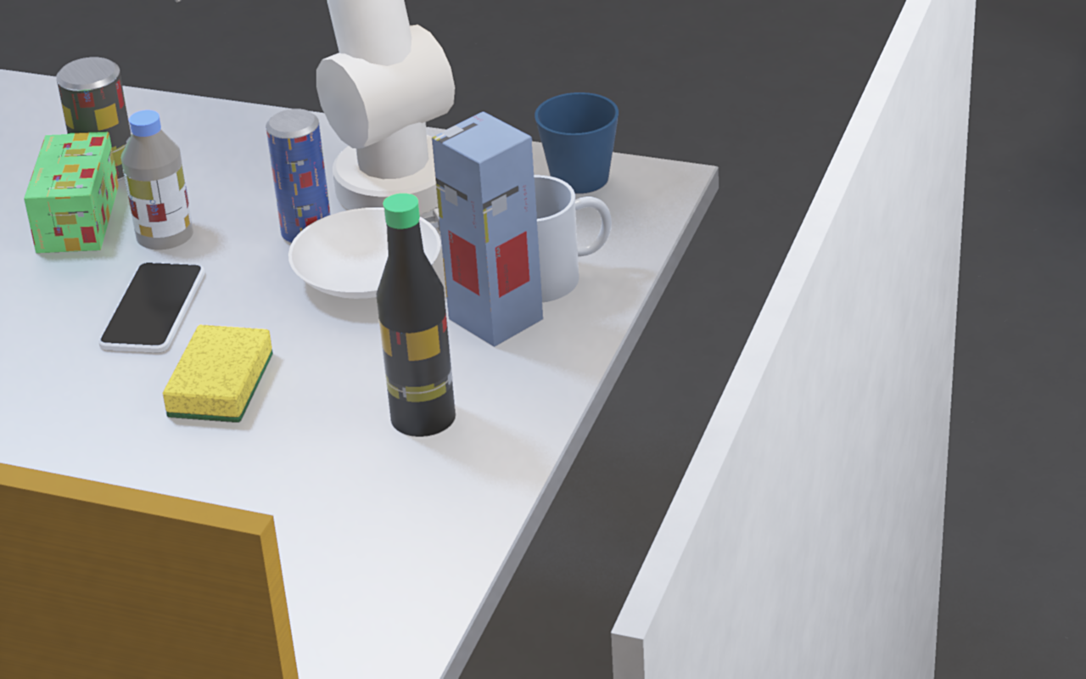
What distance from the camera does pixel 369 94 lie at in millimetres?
2312

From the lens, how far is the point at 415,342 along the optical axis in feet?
6.687

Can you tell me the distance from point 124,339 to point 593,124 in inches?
21.52

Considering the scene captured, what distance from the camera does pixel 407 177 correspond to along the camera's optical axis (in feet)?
7.859

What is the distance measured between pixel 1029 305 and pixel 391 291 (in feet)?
5.330

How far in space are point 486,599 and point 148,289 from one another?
22.60 inches

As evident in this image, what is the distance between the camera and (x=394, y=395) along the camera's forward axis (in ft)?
6.835

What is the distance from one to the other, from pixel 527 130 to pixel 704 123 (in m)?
0.296

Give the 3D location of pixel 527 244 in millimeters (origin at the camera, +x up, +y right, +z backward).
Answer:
(89, -15, -2176)

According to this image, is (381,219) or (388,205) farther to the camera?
(381,219)

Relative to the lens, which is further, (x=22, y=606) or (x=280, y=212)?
(x=280, y=212)

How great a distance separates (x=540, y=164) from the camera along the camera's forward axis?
8.105ft

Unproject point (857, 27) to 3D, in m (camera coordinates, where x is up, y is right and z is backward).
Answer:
(0.551, 0.556, -4.119)

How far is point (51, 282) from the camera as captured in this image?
2.336 metres

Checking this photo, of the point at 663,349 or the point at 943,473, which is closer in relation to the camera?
the point at 943,473

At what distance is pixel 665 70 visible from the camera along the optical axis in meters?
4.029

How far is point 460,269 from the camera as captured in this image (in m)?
2.190
